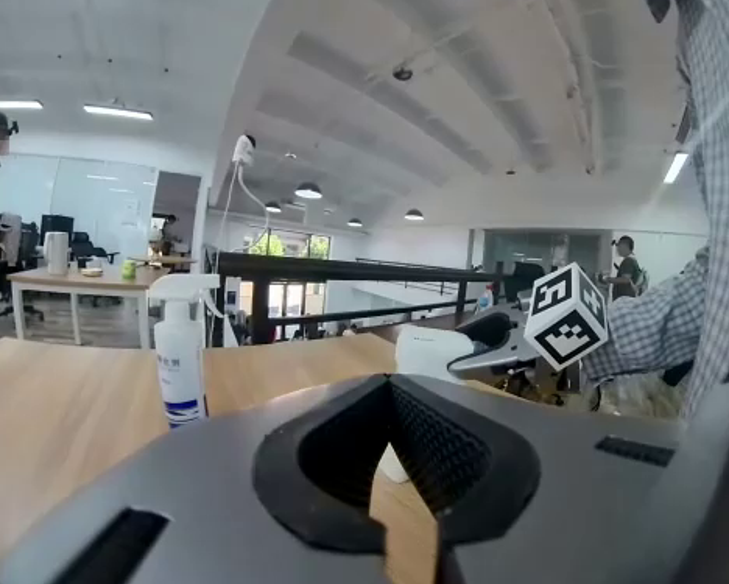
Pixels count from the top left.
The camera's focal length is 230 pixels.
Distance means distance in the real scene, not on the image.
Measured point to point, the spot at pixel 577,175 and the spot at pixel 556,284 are 6.02 metres apart.
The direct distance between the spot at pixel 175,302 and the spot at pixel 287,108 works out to 4.46 metres.
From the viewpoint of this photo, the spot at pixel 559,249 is 4.14 metres away.
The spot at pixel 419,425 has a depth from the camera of 0.08 metres.
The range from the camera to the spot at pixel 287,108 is 3.24 metres.
